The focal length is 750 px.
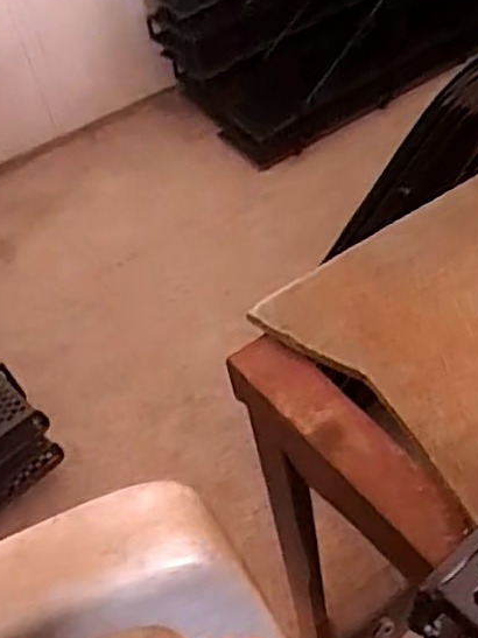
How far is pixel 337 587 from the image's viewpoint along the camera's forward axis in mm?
617

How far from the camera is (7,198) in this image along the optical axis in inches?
50.06

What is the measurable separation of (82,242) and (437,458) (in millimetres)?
997

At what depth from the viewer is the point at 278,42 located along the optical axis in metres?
1.432

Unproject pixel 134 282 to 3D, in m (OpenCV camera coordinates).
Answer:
(-0.174, -0.058, 1.319)

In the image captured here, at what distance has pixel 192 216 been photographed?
49.08 inches

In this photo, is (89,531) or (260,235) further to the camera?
(260,235)

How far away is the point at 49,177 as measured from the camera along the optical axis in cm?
125.3

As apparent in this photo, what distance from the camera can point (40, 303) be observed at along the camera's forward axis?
4.403ft

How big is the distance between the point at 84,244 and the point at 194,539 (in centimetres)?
103.5

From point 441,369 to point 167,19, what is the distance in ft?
3.862

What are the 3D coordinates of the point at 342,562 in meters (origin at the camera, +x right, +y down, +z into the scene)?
(0.089, 0.211, 0.624)

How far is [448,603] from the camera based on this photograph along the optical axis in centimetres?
24.0

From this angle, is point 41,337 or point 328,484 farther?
point 41,337

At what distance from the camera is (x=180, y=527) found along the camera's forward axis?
0.986 feet

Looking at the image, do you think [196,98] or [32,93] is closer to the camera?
[32,93]

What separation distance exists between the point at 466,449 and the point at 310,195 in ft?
2.864

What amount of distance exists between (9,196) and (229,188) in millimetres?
351

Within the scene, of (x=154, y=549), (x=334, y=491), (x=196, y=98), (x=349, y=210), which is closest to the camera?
(x=154, y=549)

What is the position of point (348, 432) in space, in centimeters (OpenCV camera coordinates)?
(5.9, 6.2, 40.1)

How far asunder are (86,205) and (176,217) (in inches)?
5.71

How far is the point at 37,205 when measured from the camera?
1.279 metres

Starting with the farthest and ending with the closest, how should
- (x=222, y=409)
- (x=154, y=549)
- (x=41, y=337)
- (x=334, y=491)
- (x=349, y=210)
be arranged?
(x=41, y=337) > (x=349, y=210) > (x=222, y=409) > (x=334, y=491) > (x=154, y=549)
